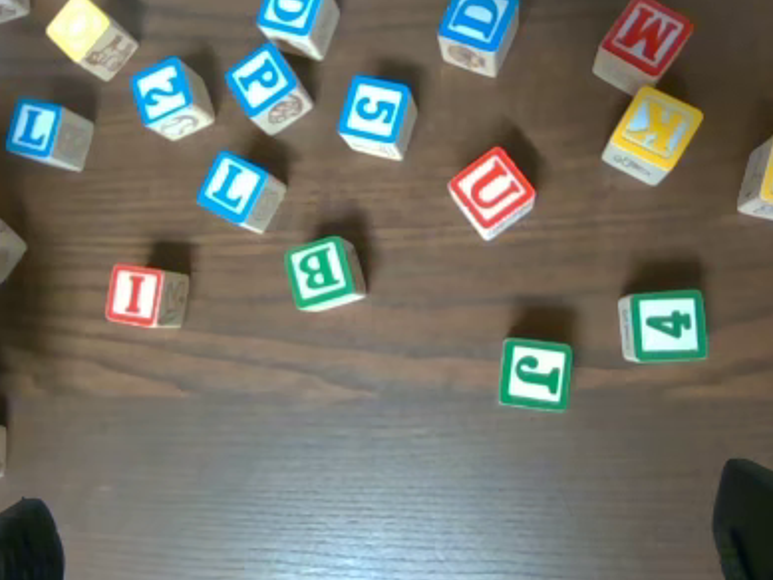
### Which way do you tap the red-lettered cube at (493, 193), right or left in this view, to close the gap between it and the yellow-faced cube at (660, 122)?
Right.

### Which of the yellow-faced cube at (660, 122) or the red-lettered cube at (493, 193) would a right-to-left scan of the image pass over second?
The red-lettered cube.

